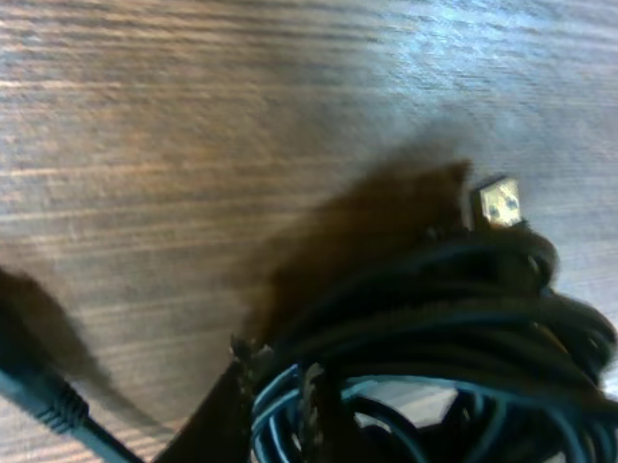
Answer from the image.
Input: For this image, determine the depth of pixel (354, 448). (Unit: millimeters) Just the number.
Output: 61
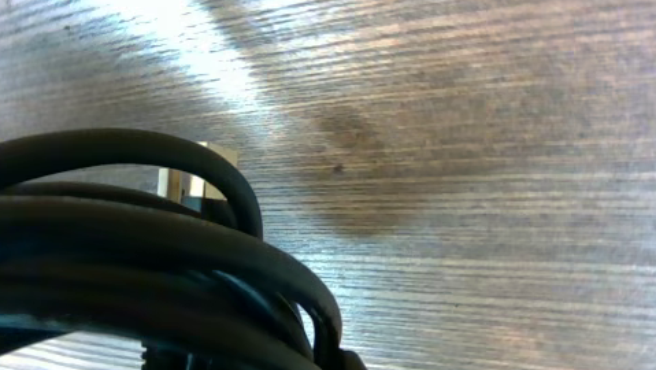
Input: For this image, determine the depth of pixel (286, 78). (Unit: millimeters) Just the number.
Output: 122
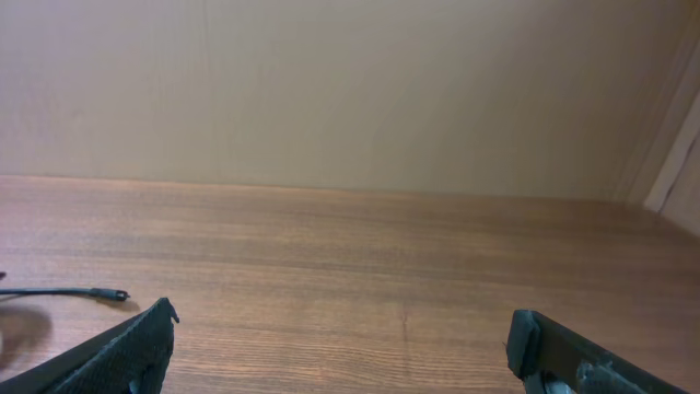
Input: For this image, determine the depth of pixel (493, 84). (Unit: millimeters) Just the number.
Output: 554
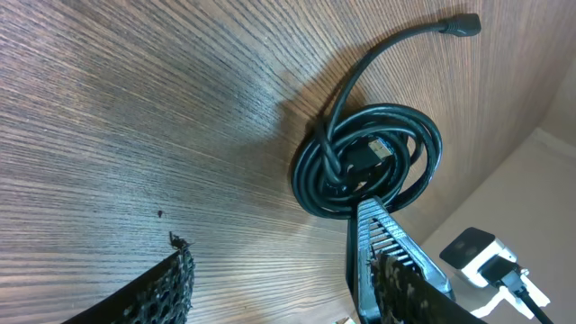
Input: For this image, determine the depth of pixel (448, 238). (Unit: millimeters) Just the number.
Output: 846
